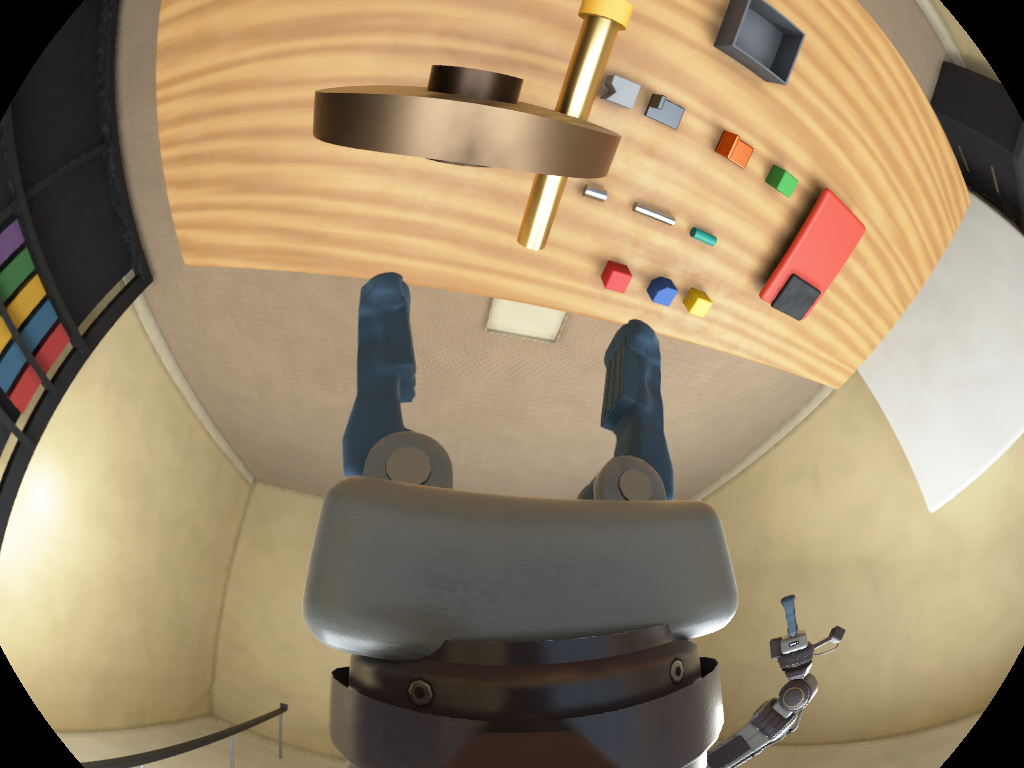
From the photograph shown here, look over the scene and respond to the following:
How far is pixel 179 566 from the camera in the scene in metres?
1.708

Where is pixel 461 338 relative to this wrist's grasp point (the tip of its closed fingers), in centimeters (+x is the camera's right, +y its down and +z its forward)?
(-25.8, -20.8, 162.1)

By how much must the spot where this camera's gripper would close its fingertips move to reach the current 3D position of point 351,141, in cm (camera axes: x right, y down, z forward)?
(-8.2, -9.9, 1.1)

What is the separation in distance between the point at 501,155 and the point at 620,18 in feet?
0.705

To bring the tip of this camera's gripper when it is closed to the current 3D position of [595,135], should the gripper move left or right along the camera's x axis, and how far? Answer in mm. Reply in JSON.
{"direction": "right", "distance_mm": 44}

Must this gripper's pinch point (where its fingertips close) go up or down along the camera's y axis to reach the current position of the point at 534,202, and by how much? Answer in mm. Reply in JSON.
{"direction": "up", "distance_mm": 154}

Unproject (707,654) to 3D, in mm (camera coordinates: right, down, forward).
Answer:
(2101, 2906, 2494)

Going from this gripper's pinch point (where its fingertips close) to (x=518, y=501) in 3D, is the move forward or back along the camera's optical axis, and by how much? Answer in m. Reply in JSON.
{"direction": "back", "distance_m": 0.070}

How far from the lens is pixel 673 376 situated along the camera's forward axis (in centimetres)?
196.9

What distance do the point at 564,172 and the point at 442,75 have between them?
112 mm

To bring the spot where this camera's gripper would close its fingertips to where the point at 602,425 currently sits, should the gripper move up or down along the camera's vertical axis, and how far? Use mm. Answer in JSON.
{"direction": "down", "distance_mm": 36}

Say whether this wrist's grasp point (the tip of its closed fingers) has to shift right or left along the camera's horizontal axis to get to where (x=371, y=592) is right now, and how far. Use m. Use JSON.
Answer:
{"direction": "left", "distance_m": 0.019}

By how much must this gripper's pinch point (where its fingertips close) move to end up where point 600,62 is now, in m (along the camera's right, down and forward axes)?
(0.074, -0.249, 0.077)

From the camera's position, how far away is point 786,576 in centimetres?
200.1

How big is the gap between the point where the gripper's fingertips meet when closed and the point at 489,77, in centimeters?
17.3

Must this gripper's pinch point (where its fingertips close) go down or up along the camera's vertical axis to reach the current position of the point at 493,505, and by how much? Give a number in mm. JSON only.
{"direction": "down", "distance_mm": 41}

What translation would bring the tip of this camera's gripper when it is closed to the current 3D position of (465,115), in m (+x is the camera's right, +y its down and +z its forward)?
(-0.022, -0.095, 0.000)

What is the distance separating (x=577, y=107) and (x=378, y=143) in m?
0.201

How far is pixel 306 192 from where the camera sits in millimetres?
451

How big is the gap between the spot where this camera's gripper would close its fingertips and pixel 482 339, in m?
1.648
